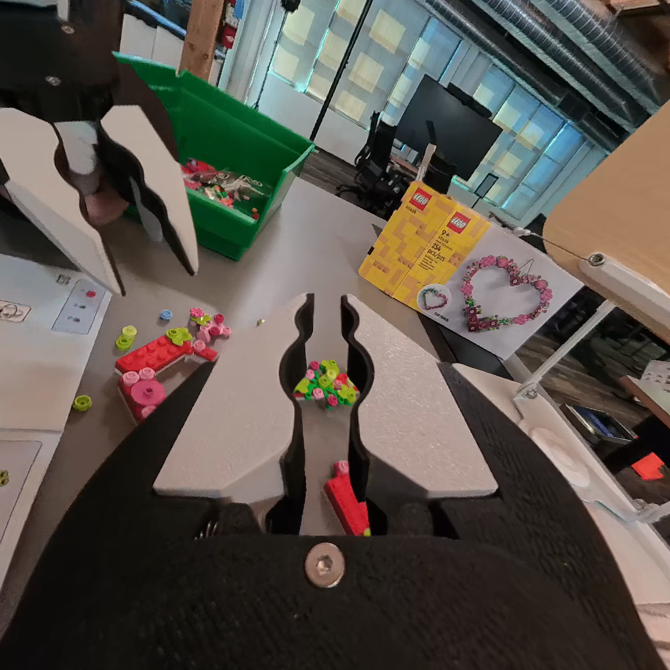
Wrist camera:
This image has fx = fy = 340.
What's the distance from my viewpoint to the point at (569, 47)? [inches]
approx. 173.6 inches
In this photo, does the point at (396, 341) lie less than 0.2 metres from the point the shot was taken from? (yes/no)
yes
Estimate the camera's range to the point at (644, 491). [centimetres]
approx. 224.3 centimetres
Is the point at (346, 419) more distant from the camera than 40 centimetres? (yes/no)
no
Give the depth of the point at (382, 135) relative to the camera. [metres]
approx. 3.286 metres
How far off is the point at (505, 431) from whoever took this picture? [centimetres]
approx. 7.6 centimetres
